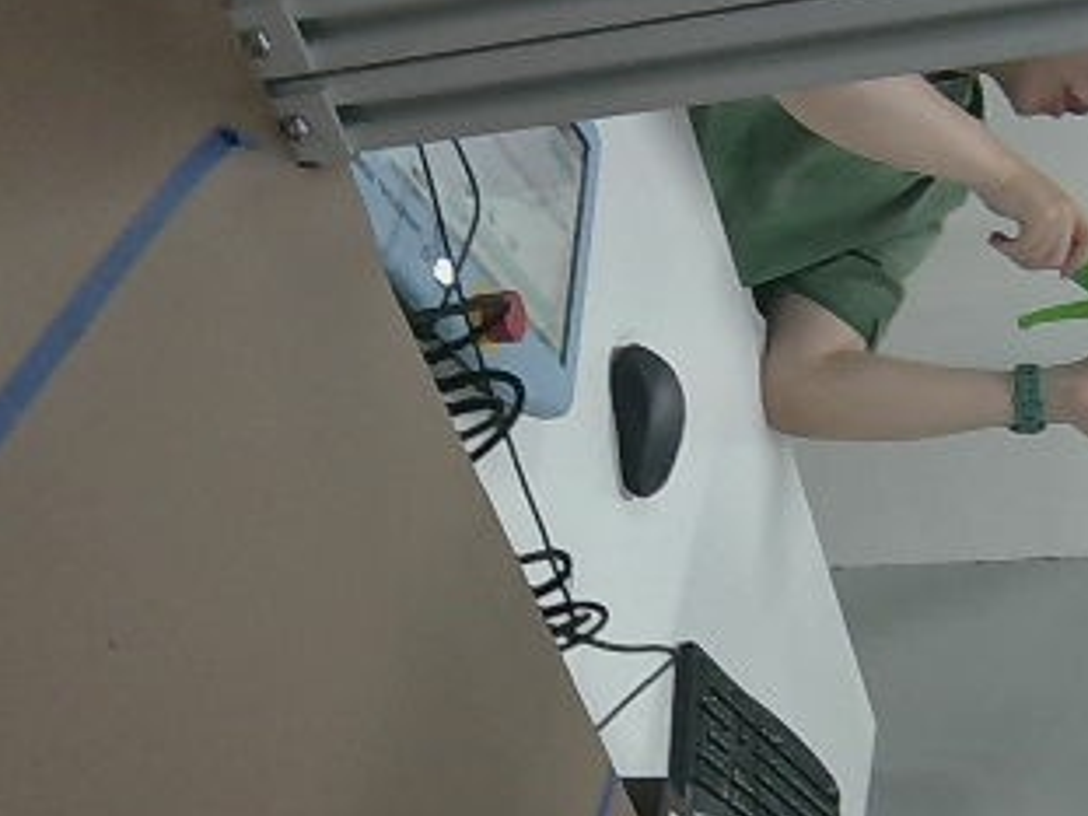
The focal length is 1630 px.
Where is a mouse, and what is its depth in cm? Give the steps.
Location: (641, 379)
Opposite edges: (647, 351), (647, 495)
Apparent size = 495 - 351 = 144 px
Physical size ~ 9.3 cm
Depth = focal length * physical size / apparent size = 1630 * 9.3 / 144 = 105.3 cm
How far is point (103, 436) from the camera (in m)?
0.462
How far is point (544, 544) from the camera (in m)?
0.925
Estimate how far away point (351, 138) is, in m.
0.554
